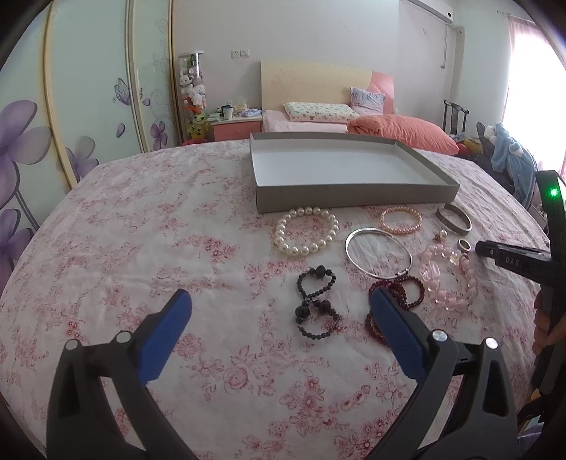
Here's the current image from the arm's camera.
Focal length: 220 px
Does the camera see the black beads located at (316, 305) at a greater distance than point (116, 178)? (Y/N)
N.

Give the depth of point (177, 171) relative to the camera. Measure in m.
0.333

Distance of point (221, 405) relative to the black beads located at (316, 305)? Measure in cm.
10.1

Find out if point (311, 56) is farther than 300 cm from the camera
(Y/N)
N.

